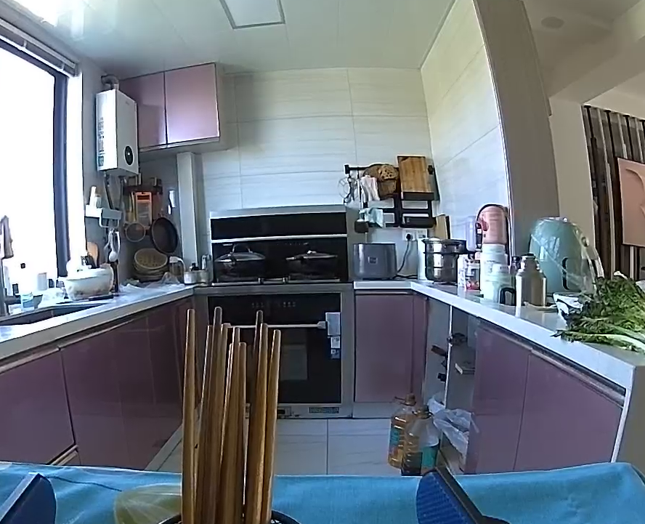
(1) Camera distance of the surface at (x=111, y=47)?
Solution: 7.5 ft or so.
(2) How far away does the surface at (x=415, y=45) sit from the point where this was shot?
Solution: Looks like 8.7 ft.
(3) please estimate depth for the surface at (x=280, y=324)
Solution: Depth: 8.2 ft.
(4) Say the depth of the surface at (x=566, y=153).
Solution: 10.2 ft, roughly.
